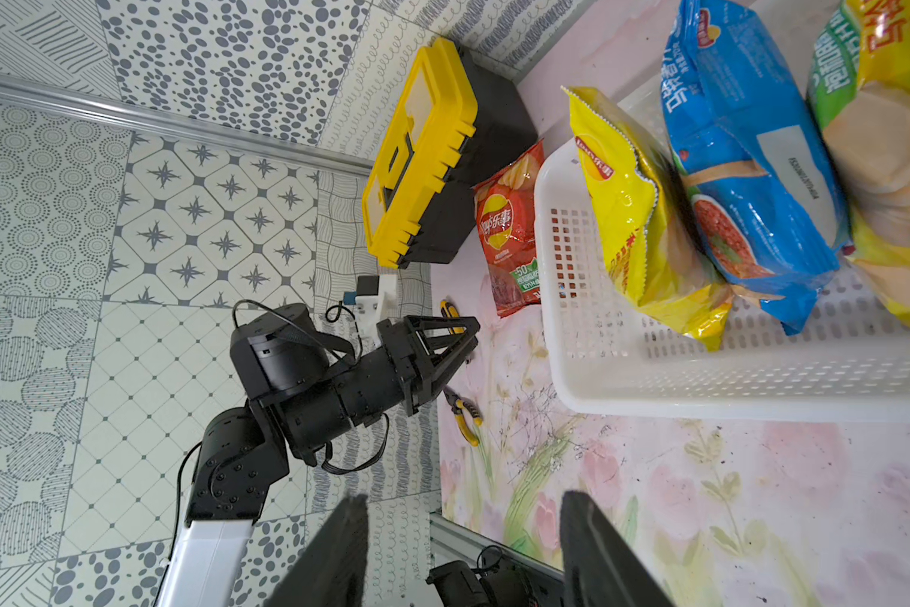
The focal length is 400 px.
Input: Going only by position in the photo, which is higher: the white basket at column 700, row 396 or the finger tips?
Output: The white basket at column 700, row 396.
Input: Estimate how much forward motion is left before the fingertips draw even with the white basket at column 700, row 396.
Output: 18.3 cm.
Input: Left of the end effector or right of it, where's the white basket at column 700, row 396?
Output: Right.
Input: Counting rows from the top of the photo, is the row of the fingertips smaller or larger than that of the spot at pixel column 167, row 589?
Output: Smaller.
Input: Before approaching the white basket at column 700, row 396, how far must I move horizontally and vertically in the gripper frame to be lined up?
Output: Right by 18.5 cm and down by 12.4 cm.
